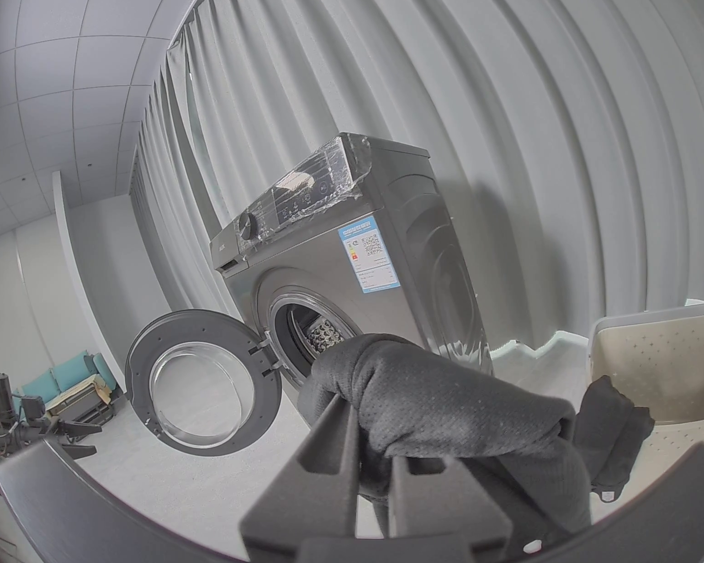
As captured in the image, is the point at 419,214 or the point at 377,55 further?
the point at 377,55

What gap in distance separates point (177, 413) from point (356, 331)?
1.986 feet

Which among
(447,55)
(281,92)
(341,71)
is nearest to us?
(447,55)

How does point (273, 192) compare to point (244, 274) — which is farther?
point (244, 274)

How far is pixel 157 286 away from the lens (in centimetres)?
342.3

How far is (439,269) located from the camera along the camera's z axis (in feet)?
1.54

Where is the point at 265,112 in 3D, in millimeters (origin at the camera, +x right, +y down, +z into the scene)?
(-466, -860, 1010)

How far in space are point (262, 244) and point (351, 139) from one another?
29.7 cm

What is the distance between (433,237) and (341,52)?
0.93 meters

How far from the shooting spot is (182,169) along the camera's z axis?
1.47m

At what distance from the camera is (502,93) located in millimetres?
553

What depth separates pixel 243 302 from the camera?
690 mm

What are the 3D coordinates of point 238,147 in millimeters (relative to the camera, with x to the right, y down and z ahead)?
(-695, -781, 1215)

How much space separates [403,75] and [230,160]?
1.16 meters

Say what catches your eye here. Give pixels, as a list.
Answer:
- fabric [441,405]

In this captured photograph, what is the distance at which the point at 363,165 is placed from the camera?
31.6cm

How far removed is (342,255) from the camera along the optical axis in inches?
15.15

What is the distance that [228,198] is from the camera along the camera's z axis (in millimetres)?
1406
